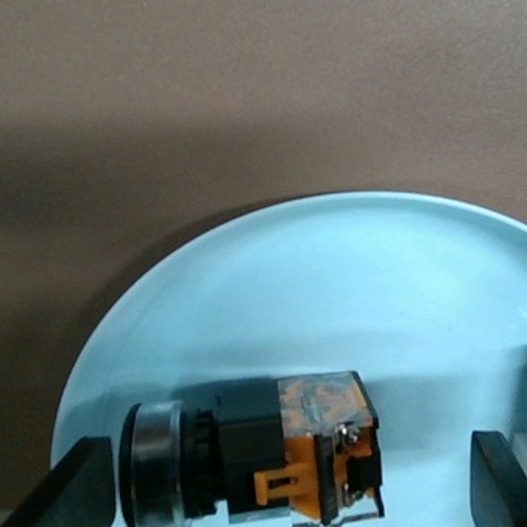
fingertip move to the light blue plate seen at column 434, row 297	1.6 inches right, 1.5 inches up, 0.7 inches forward
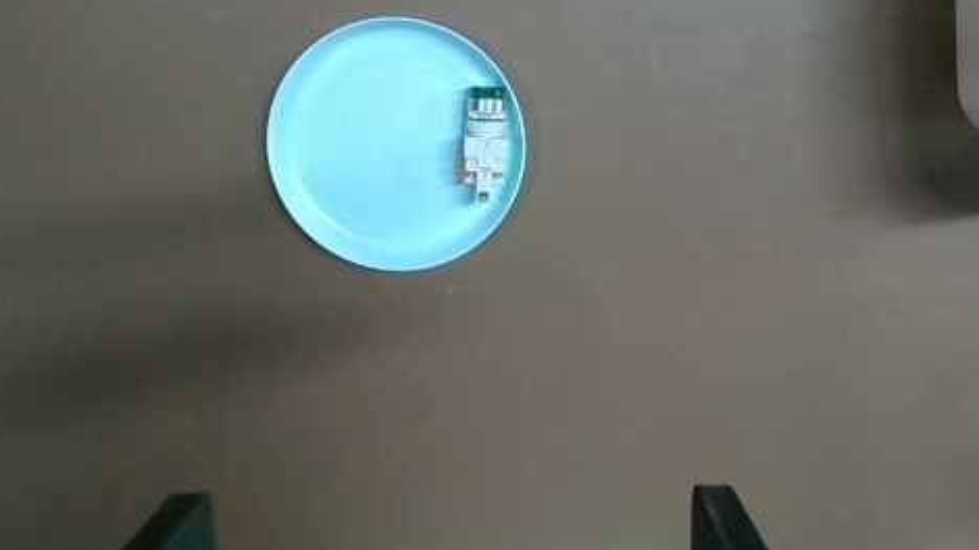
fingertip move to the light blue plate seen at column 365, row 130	3.7 inches left, 3.0 inches up, 17.0 inches forward
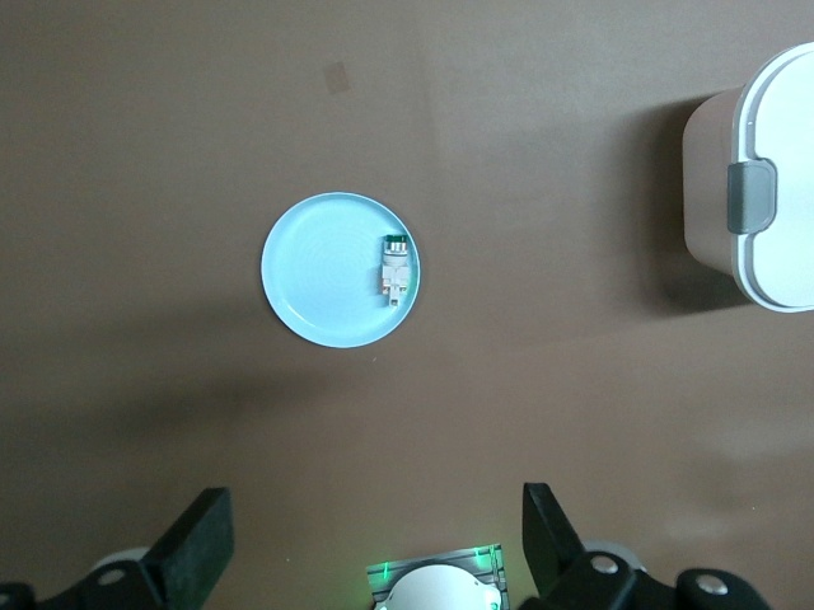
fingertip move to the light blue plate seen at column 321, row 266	3.8 inches left, 3.0 inches up, 17.0 inches forward
